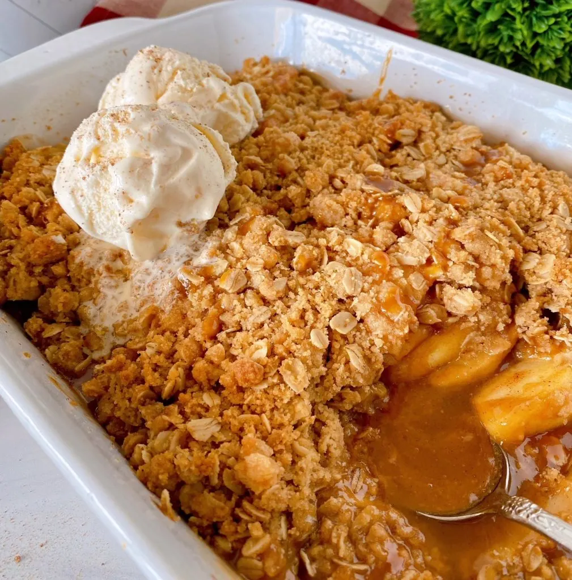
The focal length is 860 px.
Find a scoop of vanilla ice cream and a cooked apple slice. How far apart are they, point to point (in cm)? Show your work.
Scoop of vanilla ice cream: at (142, 176), depth: about 25.5 cm
Cooked apple slice: at (476, 361), depth: about 26.8 cm
Offset in the image plane: about 11.7 cm
Depth offset = 26.8 - 25.5 = 1.3 cm
Total distance = sqrt(offset in the image plane^2 + depth offset^2) = sqrt(11.7^2 + 1.3^2) = 11.8 cm
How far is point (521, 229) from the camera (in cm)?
28.3
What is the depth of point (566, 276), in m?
0.268
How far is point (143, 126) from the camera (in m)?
0.257
